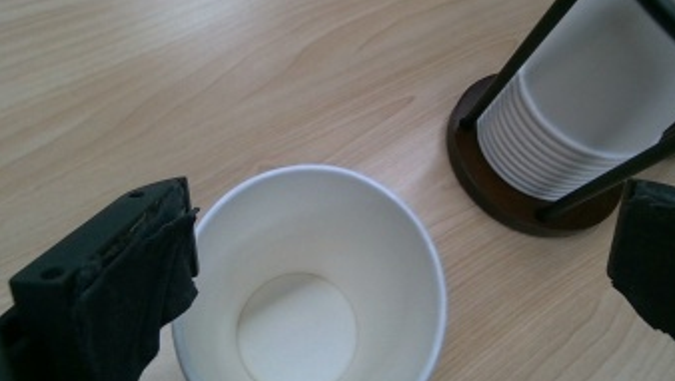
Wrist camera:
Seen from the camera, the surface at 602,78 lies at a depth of 164 millimetres.
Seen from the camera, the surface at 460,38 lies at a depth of 295 millimetres.
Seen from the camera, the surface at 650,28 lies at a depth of 142 millimetres.
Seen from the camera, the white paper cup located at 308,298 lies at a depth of 204 millimetres.
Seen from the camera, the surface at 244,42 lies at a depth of 267 millimetres.
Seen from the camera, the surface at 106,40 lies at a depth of 254 millimetres.
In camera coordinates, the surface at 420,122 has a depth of 258 millimetres.
